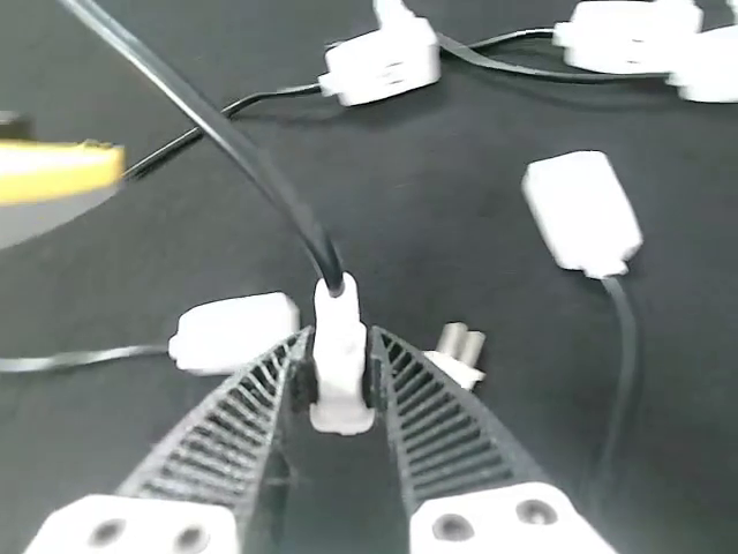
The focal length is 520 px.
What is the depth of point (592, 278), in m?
0.233
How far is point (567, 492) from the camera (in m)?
0.204
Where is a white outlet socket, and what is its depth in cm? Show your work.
Location: (230, 331)
Edges: (168, 347), (299, 323)
Apparent size = sqrt((299 - 168)^2 + (347 - 323)^2) = 133 px
True size ≈ 6.4 cm
Depth = focal length * true size / apparent size = 520 * 6.4 / 133 = 25.0 cm
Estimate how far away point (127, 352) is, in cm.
25.2
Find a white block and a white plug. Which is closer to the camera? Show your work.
White block: at (581, 211), depth ≈ 22.8 cm
White plug: at (340, 358), depth ≈ 12.6 cm
Comparison: 12.6 < 22.8
Closer to the camera: white plug
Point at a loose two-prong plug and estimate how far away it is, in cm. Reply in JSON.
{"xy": [461, 353], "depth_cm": 22.4}
